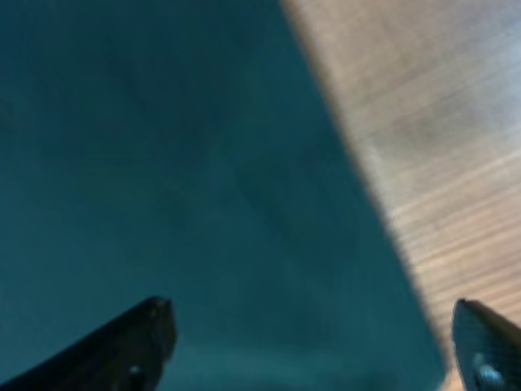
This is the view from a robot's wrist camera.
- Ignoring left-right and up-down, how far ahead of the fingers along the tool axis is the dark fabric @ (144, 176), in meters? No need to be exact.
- Close to 0.06 m.
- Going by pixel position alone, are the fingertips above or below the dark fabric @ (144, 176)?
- In the 2D image, the fingertips are below the dark fabric @ (144, 176).
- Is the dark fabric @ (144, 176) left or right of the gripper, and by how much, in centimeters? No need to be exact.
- Around 6 cm left.
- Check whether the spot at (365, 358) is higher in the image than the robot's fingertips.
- No.
